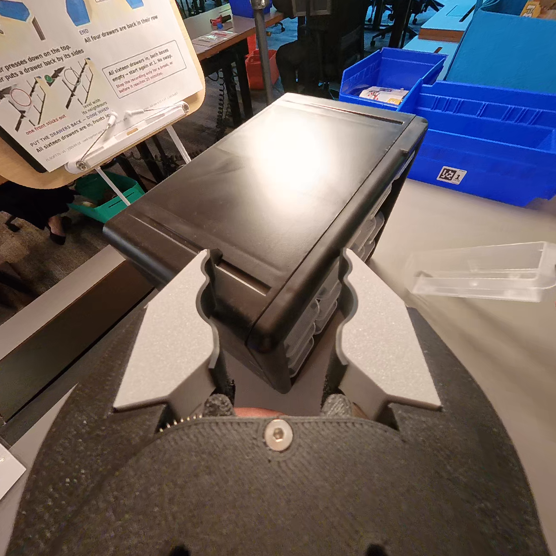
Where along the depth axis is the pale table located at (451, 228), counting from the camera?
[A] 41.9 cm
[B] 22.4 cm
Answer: A
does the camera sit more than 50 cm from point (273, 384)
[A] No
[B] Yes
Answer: A
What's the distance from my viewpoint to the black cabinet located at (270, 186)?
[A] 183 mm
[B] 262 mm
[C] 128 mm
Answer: A
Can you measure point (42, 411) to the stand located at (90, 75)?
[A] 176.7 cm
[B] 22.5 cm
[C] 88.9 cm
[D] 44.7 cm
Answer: D
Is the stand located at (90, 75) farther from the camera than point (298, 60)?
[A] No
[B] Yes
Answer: A
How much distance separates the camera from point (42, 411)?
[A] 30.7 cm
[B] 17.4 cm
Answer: A
